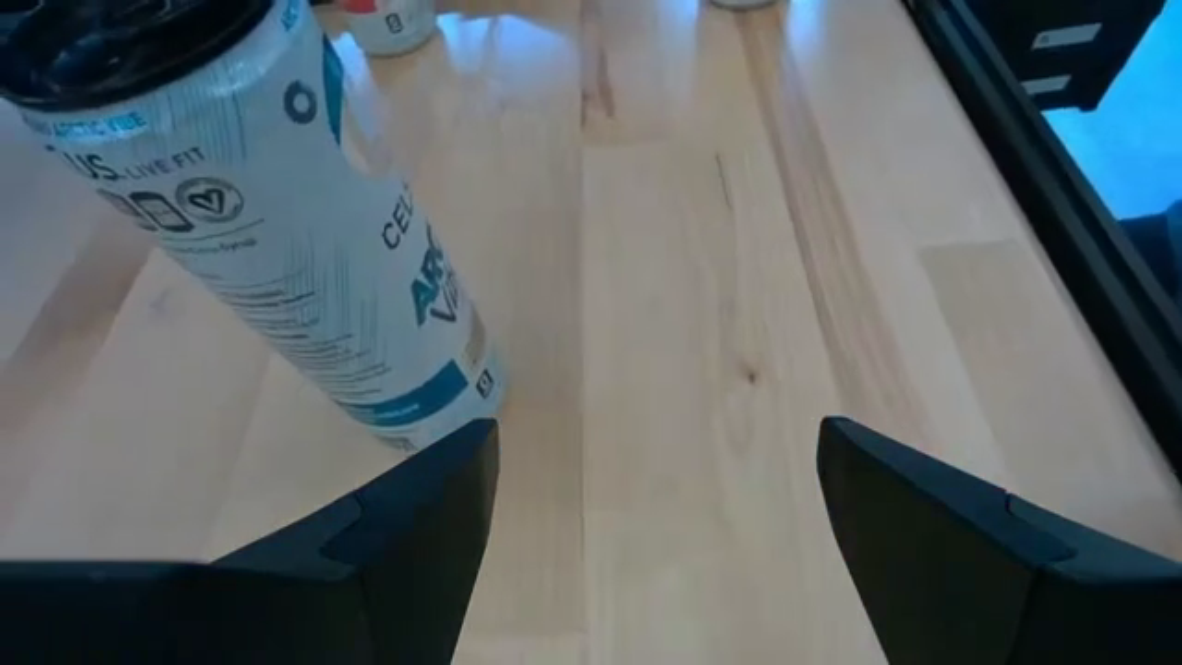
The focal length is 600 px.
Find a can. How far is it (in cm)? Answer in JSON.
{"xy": [178, 95], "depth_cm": 10.4}
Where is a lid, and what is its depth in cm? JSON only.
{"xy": [93, 52], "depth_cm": 10.3}
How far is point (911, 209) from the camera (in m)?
0.261
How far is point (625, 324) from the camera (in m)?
0.249
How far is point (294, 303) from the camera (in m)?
0.145
